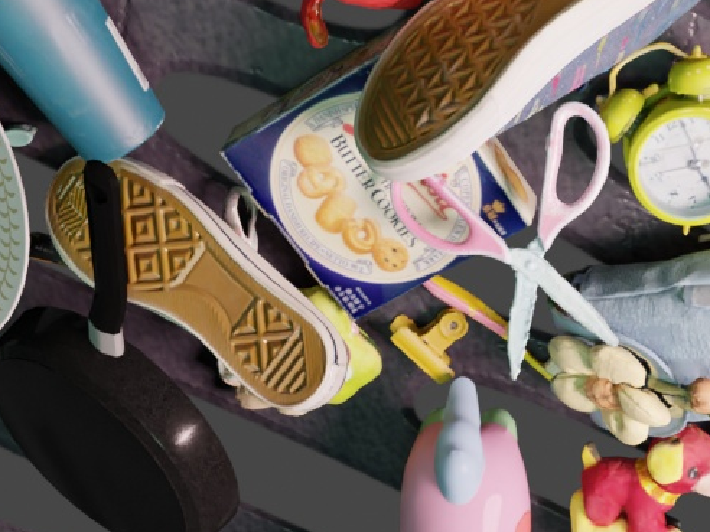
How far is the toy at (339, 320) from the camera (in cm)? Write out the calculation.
Opposite edges: (243, 408), (349, 313)
True size parallel to the image plane ≈ 9.8 cm
Size in pixels = √((349 − 243)² + (408 − 313)²) = 142 px
Focal length ≈ 1320 px
Distance from the camera = focal length × true size ÷ size in pixels = 1320 × 9.8 ÷ 142 = 91.1 cm
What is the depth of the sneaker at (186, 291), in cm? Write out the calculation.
Opposite edges: (54, 179), (346, 379)
True size parallel to the image plane ≈ 23.1 cm
Size in pixels = √((346 − 54)² + (379 − 179)²) = 354 px
Distance from the camera = focal length × true size ÷ size in pixels = 1320 × 23.1 ÷ 354 = 86.1 cm
